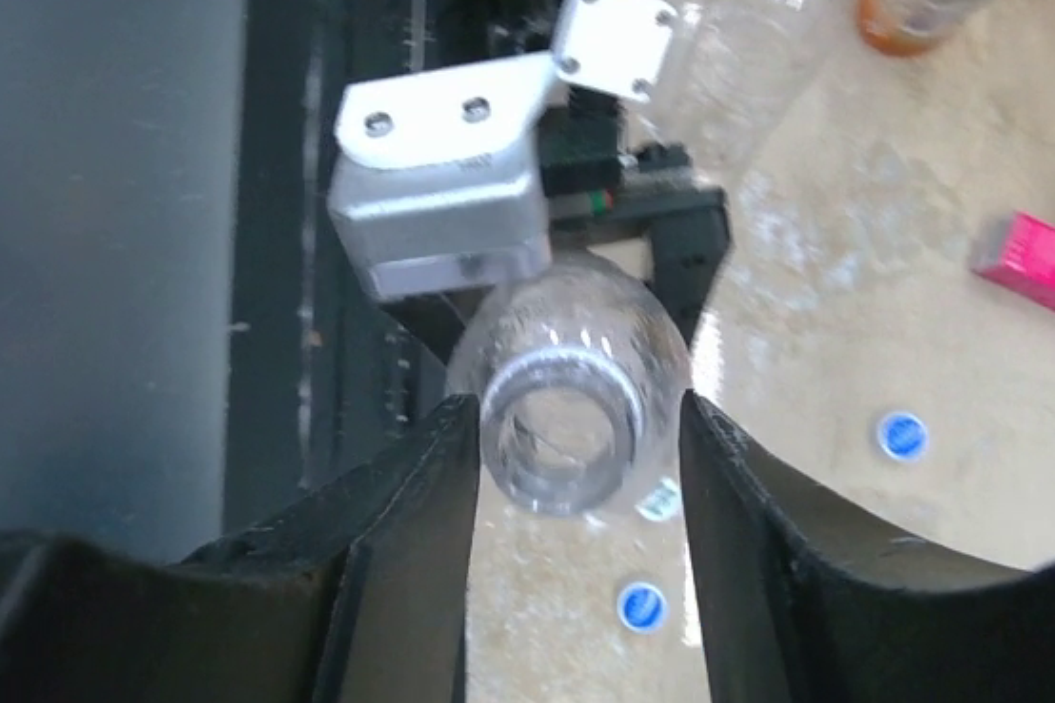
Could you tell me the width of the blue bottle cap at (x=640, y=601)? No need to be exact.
Roughly 3 cm.

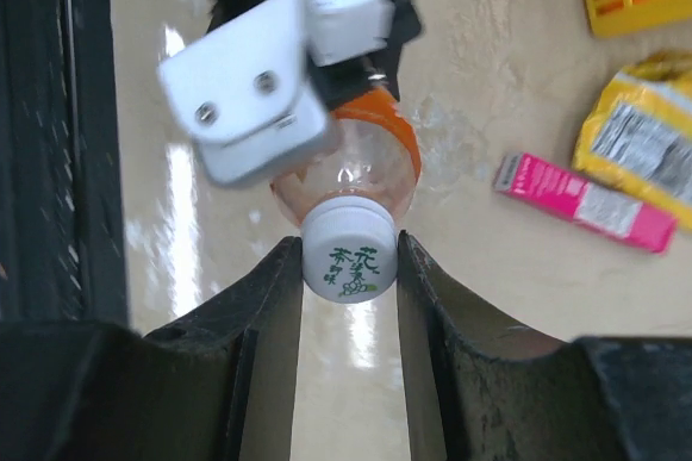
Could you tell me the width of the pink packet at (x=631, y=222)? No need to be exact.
Roughly 4 cm.

